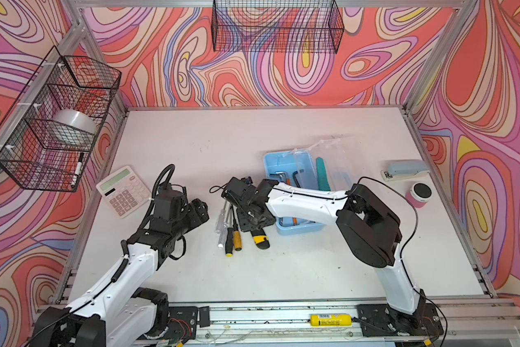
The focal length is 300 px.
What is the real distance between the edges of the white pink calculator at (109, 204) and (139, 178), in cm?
11.8
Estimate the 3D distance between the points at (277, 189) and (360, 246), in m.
0.205
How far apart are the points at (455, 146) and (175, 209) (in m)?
0.915
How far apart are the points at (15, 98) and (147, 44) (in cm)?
48.5
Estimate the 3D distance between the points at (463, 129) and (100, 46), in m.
1.240
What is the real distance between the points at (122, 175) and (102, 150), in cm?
20.0
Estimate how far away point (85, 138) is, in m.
0.737
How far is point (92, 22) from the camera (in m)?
0.984
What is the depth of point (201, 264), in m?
0.852
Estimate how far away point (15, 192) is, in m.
0.714
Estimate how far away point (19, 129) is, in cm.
66.7
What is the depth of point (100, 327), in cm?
41.1
